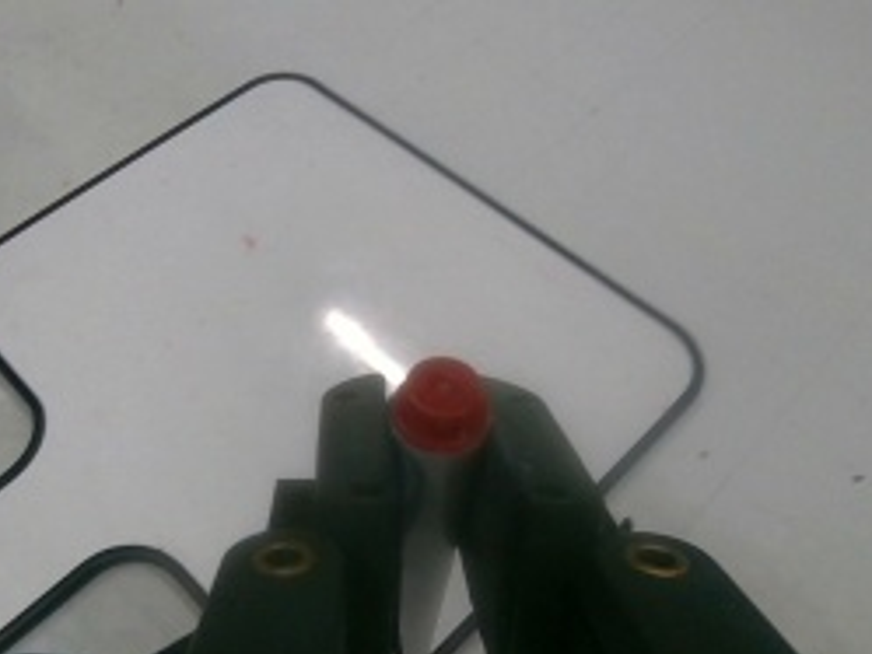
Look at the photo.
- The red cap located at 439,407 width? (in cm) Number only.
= 1.1
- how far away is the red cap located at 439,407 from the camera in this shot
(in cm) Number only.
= 9.0
